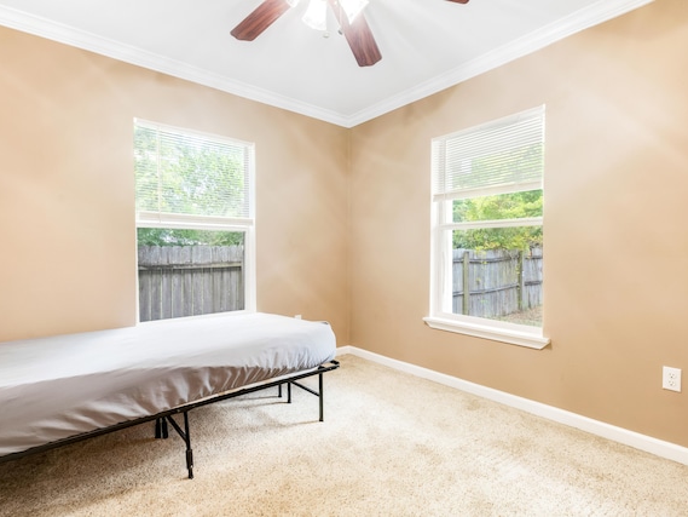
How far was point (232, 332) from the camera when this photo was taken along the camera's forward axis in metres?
2.30

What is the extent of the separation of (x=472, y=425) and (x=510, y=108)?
87.1 inches

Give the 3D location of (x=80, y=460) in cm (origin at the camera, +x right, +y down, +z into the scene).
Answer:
(-141, 108, 198)

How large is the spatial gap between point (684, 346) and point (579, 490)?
0.96 metres

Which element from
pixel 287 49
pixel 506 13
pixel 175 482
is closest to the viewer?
pixel 175 482

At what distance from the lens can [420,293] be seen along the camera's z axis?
3.26 meters

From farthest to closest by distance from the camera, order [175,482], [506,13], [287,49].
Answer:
[287,49]
[506,13]
[175,482]

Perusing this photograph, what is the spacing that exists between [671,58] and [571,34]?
1.96ft

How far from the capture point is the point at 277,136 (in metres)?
3.42

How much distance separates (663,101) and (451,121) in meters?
1.37

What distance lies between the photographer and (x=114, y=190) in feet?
8.53

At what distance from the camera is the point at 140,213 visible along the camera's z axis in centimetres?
274

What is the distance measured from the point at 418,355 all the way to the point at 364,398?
0.76 m

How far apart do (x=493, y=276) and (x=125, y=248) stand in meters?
2.77

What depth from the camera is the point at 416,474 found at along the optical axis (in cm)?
182

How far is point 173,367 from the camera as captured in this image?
5.89 ft

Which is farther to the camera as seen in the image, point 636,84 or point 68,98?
point 68,98

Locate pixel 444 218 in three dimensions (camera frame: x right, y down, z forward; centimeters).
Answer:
(88, -35, 311)

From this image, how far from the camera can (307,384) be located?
3.07 meters

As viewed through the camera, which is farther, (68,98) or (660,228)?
(68,98)

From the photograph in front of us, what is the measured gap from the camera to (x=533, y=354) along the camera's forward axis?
8.09 ft

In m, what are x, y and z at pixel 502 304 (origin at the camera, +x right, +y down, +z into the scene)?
(1.24, 0.36, 2.77)

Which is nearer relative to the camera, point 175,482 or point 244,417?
point 175,482
